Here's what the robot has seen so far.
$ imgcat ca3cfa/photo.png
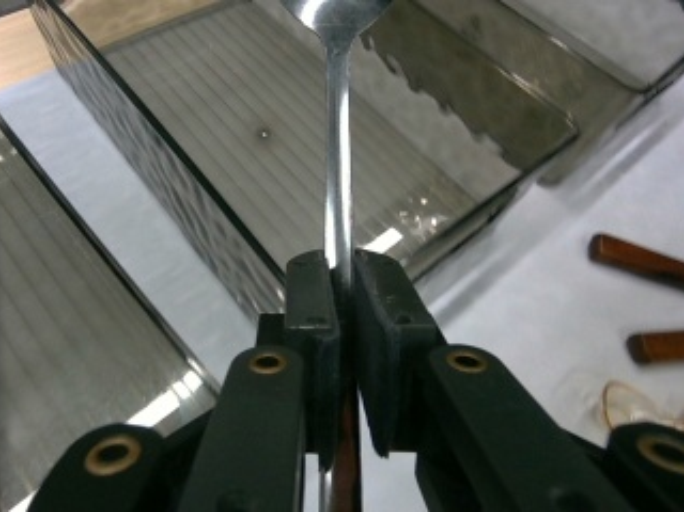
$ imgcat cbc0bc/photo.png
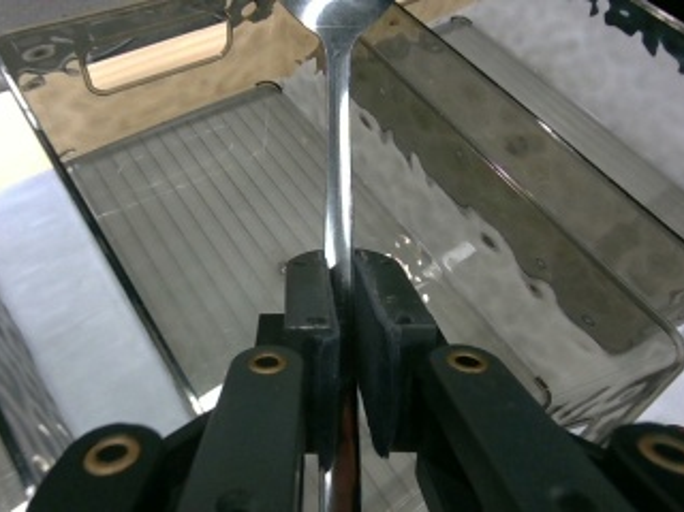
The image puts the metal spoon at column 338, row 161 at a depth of 9.4 cm.
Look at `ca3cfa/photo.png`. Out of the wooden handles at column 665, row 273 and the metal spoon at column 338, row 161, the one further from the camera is the wooden handles.
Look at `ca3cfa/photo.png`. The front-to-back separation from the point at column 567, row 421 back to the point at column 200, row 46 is 8.2 cm.
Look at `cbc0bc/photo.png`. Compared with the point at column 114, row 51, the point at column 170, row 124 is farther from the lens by 5.2 cm.
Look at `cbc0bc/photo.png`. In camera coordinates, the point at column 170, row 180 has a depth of 25.2 cm.
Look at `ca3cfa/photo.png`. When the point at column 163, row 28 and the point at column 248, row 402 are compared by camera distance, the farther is the point at column 163, row 28.
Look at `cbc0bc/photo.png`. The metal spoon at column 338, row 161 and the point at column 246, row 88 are 23.2 cm apart.
